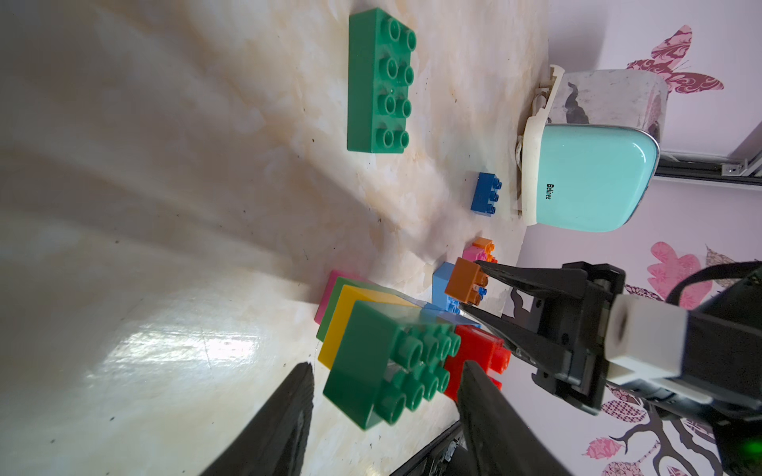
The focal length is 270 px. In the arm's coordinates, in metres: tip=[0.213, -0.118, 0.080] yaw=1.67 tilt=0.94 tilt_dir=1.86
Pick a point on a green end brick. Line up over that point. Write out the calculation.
Green end brick: at (382, 42)
Spot straight below the gripper: (383, 379)
Offset right in the picture: about 0.061 m
Offset up in the picture: about 0.119 m
Picture right, in the arm's axes = (cos(yaw), sin(yaw)) = (cos(1.67), sin(1.67)) = (-0.099, 0.995)
Picture up, in the arm's axes = (-sin(yaw), cos(yaw)) = (-0.995, -0.099)
Move = offset right * picture right + offset up * picture up = 0.061 * (-0.099, 0.995) + 0.119 * (-0.995, -0.099) = (-0.124, 0.049) m
Target = tip + move = (0.213, -0.118) + (-0.124, 0.049) = (0.089, -0.069) m
Distance to move = sqrt((-0.124)^2 + 0.049^2) = 0.133 m
Already lined up (within 0.02 m)? 0.133 >= 0.02, so no
